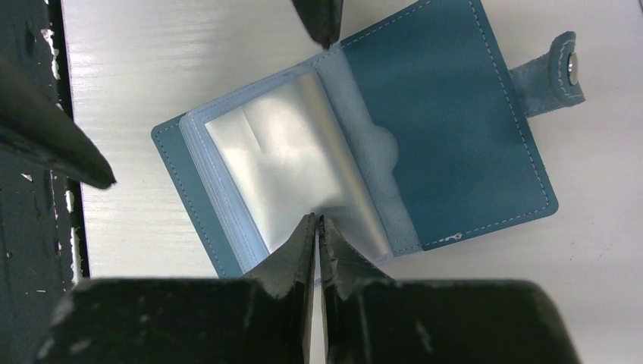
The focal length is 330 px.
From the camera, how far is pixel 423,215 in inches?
6.2 in
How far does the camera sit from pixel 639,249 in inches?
6.2 in
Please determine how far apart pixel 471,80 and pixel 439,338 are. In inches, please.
5.6 in
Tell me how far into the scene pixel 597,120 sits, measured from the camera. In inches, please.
6.0 in
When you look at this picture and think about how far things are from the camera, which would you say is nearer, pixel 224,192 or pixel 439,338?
pixel 439,338
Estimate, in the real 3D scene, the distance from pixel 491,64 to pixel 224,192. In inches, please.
5.3 in
